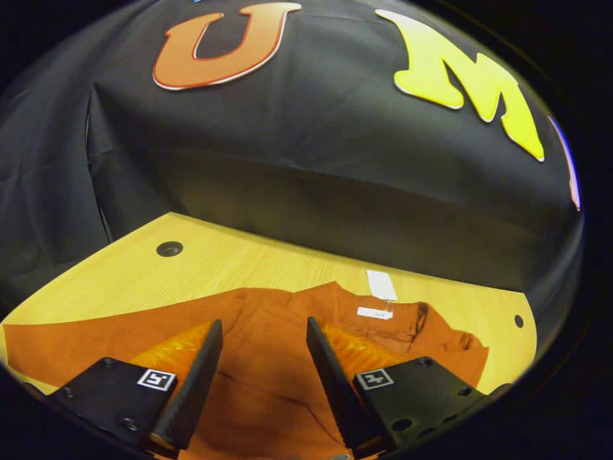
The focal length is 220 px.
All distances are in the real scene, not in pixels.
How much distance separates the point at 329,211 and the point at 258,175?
0.14 m

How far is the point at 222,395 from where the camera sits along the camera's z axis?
5.51 inches

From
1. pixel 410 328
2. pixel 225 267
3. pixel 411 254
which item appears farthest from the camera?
pixel 411 254

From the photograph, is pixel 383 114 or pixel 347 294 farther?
pixel 347 294

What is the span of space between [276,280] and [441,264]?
13.89 inches

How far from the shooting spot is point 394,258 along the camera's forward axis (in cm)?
41.7

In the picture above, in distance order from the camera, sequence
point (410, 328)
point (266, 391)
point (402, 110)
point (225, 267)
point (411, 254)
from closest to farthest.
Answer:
point (266, 391) < point (402, 110) < point (410, 328) < point (225, 267) < point (411, 254)

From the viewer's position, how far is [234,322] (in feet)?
0.80

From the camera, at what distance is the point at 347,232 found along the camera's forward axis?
0.40 meters

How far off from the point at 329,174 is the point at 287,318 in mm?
250

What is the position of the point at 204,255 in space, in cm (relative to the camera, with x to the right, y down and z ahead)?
(-18.9, 5.4, 36.2)

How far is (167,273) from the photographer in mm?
294

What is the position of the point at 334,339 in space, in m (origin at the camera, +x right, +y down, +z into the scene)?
(0.021, 0.077, 0.117)

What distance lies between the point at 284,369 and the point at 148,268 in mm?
295

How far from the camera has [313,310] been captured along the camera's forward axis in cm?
27.8

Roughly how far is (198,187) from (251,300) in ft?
0.94

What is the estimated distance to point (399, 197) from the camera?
32.6 cm

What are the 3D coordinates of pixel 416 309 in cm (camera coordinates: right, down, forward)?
(20.1, 15.1, 31.5)

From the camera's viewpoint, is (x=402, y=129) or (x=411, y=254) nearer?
(x=402, y=129)

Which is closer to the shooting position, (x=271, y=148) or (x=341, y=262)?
(x=271, y=148)

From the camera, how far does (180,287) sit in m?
0.28

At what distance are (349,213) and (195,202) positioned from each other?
1.085 ft

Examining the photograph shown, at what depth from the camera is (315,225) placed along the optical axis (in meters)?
0.41
